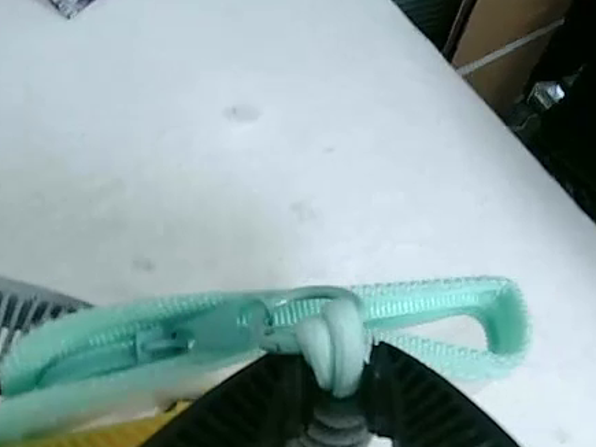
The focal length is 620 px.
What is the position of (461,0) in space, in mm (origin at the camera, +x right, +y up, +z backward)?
(345, 470, -1307)

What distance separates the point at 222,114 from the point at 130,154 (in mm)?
77

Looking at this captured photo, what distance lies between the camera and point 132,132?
17.56 inches

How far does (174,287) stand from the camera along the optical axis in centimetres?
39.2

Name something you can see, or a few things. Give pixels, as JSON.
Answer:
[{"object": "mint pull cord", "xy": [328, 342]}]

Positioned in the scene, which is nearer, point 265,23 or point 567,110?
point 265,23

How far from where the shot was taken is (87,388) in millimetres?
145

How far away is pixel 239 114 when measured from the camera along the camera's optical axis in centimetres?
48.1

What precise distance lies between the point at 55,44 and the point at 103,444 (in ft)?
1.277

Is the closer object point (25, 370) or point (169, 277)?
point (25, 370)

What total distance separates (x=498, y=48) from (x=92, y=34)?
4.018 ft

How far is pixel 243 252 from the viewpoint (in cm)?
41.7

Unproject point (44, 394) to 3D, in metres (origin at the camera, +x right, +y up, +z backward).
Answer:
(-0.057, -0.039, -0.146)

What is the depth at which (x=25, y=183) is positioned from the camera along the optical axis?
0.404m

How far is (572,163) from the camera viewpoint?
68.1cm

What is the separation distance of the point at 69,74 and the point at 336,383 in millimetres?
395

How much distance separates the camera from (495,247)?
1.563 feet
